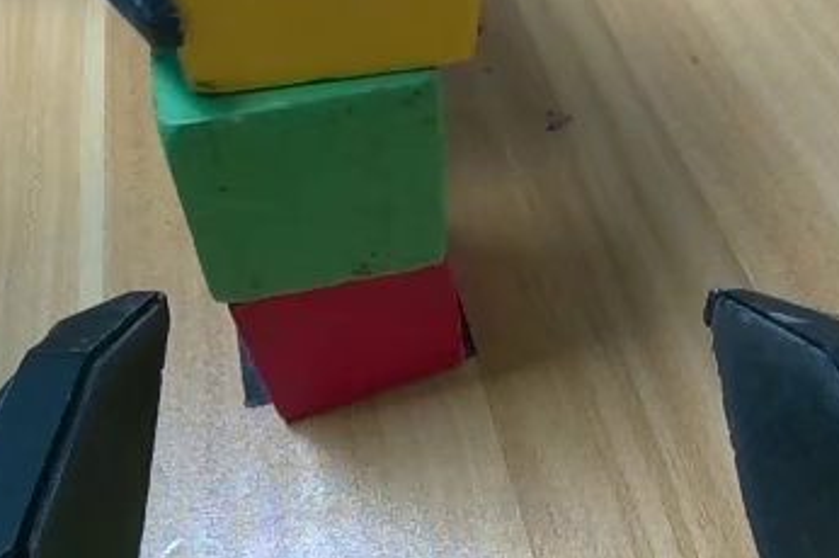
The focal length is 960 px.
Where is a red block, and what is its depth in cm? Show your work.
Location: (343, 343)
Opposite edges: (256, 363), (458, 323)
Size in the image = √((458 − 256)² + (363 − 323)²) = 206 px
Real size ≈ 4.0 cm
Depth = focal length × real size ÷ size in the image = 960 × 4.0 ÷ 206 = 18.6 cm
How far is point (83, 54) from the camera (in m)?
0.289
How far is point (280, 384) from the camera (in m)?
0.185
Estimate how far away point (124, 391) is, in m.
0.107
